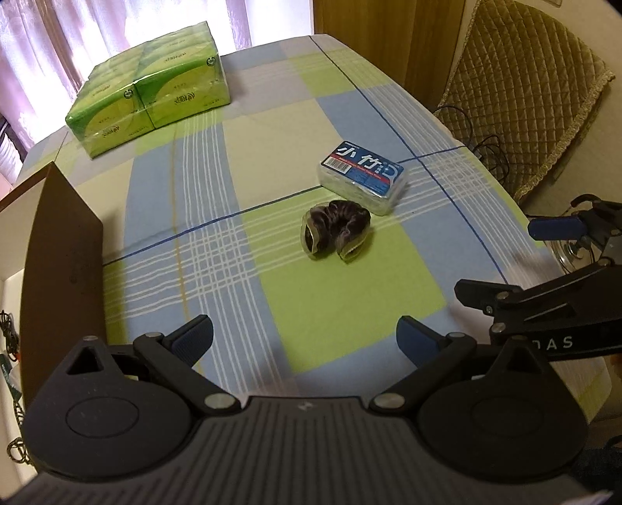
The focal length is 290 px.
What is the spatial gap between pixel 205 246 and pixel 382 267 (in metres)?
0.170

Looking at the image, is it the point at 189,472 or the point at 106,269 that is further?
the point at 106,269

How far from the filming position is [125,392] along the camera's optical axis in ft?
0.181

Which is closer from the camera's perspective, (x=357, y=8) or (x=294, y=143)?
(x=294, y=143)

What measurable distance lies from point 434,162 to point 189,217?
0.294 metres

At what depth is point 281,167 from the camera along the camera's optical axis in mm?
326

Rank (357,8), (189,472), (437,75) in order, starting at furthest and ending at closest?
(437,75)
(357,8)
(189,472)

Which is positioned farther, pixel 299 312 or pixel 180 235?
pixel 180 235

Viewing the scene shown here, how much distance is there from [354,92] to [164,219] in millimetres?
335

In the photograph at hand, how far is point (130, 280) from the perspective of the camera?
26.0 centimetres

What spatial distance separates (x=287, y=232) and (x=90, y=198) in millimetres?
297

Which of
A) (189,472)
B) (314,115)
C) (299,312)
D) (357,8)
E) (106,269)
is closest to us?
(189,472)

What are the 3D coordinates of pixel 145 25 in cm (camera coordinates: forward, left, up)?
(89.5, 74.7, 102.8)

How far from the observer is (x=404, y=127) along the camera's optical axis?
14.08 inches

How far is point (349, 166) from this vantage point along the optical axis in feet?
0.929

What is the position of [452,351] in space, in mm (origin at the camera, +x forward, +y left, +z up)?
(78, -46, -33)

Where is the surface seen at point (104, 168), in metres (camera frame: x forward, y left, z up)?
(0.357, 0.311, 0.121)

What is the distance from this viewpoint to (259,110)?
39.1 cm

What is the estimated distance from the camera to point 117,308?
0.800 ft

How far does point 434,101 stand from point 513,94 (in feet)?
1.282

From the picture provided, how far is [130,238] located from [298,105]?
0.294 metres

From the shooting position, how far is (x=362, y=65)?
46.1 cm

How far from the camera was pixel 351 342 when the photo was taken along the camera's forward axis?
22.1cm
